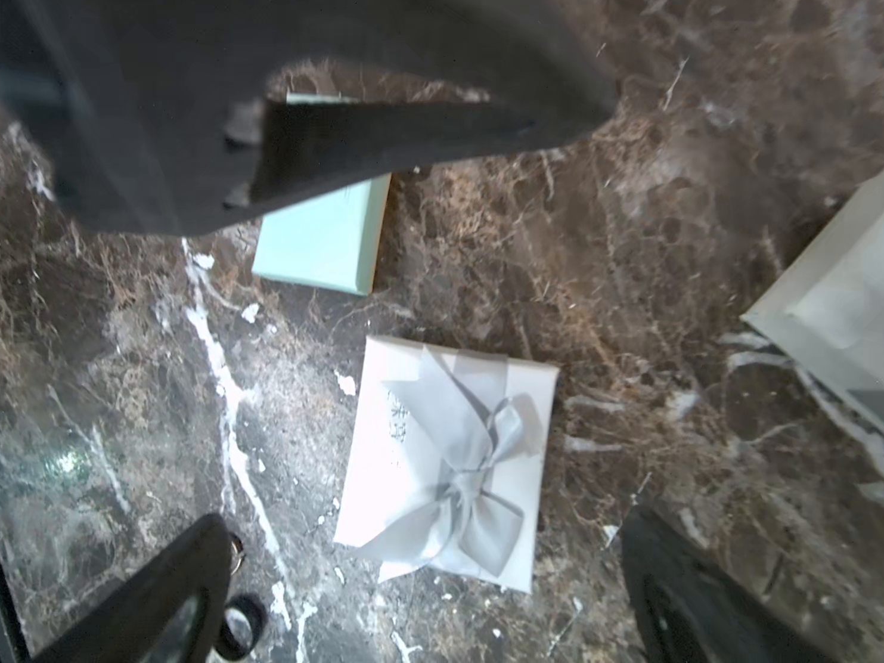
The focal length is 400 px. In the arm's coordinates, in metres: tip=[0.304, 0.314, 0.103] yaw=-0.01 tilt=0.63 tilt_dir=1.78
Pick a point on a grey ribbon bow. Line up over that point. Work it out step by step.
Grey ribbon bow: pixel (447, 461)
Spot straight below the gripper: (445, 477)
Error right in the picture ~ 0.001 m
Error up in the picture ~ 0.005 m
Picture right, in the arm's axes = (cos(yaw), sin(yaw)) = (cos(-0.01), sin(-0.01)) = (1.000, -0.010)
Picture up, in the arm's axes = (-sin(yaw), cos(yaw)) = (0.010, 1.000)
Move = error right * picture right + error up * picture up = 0.001 * (1.000, -0.010) + 0.005 * (0.010, 1.000) = (0.001, 0.005) m
Goal = tip + move = (0.304, 0.314) + (0.001, 0.005) = (0.305, 0.319) m
Distance to move = sqrt(0.001**2 + 0.005**2) = 0.005 m
Already lined up (within 0.02 m)? 0.005 < 0.02, so yes
